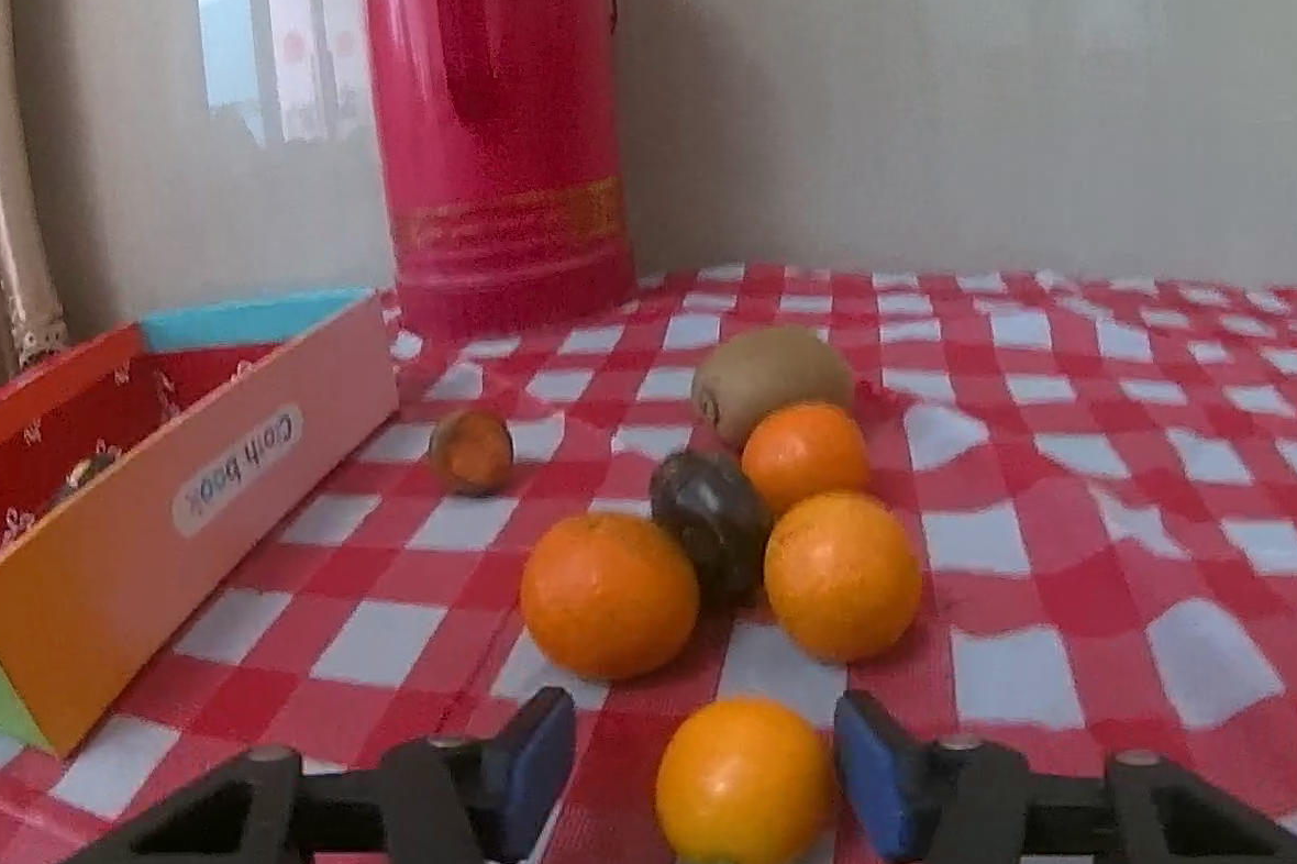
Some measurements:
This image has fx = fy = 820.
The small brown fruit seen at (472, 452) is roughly 3.0 centimeters across.
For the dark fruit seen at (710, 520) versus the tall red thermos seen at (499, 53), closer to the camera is the dark fruit.
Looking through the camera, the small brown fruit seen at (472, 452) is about 27.1 centimeters away.
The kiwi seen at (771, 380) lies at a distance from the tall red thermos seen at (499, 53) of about 24.5 centimeters.
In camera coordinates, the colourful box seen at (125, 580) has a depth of 19.3 centimeters.
